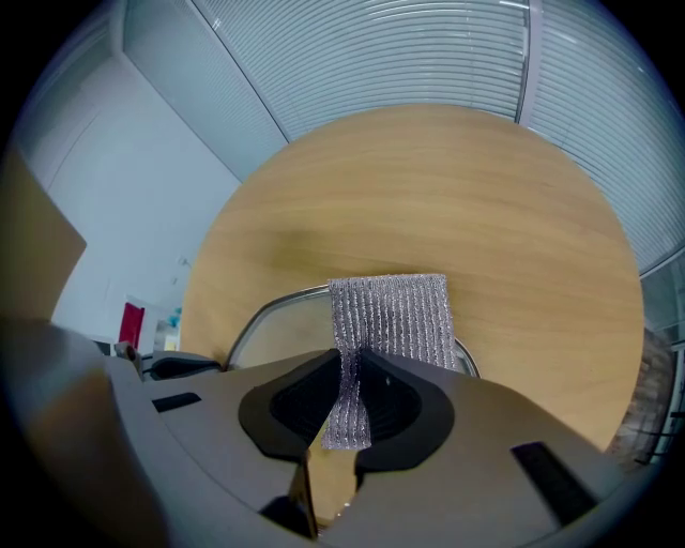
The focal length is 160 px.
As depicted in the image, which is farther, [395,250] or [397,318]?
[395,250]

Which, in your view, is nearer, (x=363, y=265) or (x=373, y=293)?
(x=373, y=293)

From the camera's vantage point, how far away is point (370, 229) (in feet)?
0.64

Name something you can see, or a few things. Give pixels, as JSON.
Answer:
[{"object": "silver woven-mesh scrubbing cloth", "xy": [392, 316]}]

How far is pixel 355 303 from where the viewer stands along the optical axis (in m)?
0.12

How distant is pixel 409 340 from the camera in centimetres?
10.5

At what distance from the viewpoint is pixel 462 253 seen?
5.77 inches

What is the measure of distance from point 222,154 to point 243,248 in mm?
1591

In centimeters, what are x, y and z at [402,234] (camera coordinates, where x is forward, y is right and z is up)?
(17.7, 6.1, 4.4)

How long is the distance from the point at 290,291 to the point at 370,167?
0.24 m

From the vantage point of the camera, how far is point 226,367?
175 millimetres

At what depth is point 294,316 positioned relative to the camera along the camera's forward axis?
6.91 inches

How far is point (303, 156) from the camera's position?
0.37 m

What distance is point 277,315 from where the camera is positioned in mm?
184

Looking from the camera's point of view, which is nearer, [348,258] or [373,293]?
[373,293]

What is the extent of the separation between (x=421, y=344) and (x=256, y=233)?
1.022 feet

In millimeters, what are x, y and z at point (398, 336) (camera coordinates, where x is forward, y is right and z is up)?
(106, 34, -44)

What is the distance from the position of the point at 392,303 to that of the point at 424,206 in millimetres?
144
